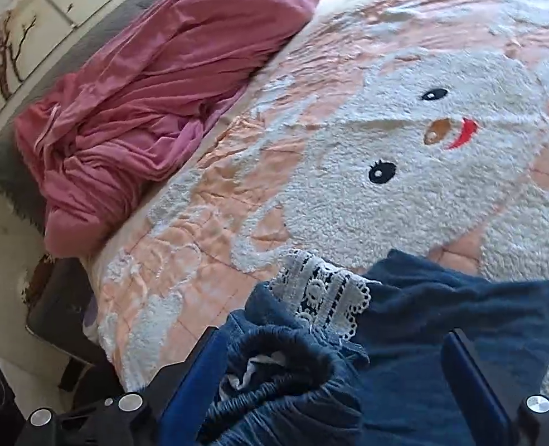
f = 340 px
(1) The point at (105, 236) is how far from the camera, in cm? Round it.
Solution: 75 cm.
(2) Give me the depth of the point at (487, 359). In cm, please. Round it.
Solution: 12 cm.
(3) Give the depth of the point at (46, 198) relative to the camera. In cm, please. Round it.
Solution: 73 cm.
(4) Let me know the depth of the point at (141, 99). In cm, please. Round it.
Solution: 74 cm.
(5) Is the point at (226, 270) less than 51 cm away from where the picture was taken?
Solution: Yes.
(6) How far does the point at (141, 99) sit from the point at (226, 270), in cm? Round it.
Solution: 59 cm.
